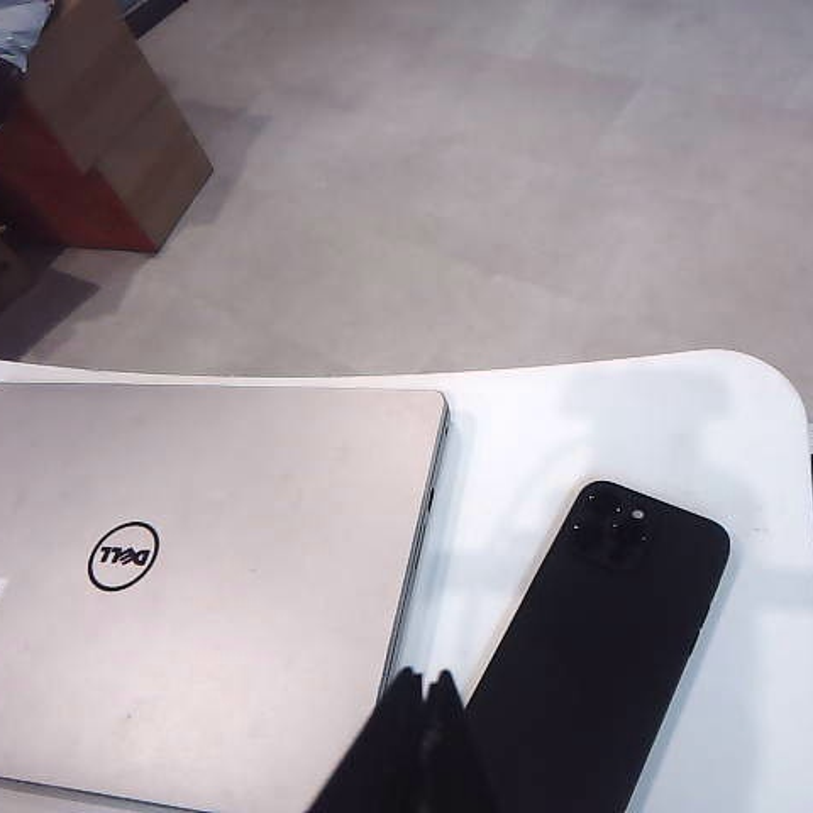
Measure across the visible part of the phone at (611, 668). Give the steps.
Physical span ≈ 8.0 cm
Endpoints: (508, 625), (673, 695)
Span in the image = √((673 - 508)² + (695 - 625)²) = 179 px
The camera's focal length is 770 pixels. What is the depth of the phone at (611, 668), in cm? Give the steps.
Distance = focal length · physical span / span in the image = 770 · 8.0 / 179 = 34.4 cm
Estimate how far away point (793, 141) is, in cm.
154.7
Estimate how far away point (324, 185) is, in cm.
175.2
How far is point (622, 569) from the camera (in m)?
0.38
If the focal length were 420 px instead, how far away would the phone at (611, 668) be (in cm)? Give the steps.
Distance = focal length · physical span / span in the image = 420 · 8.0 / 179 = 18.8 cm
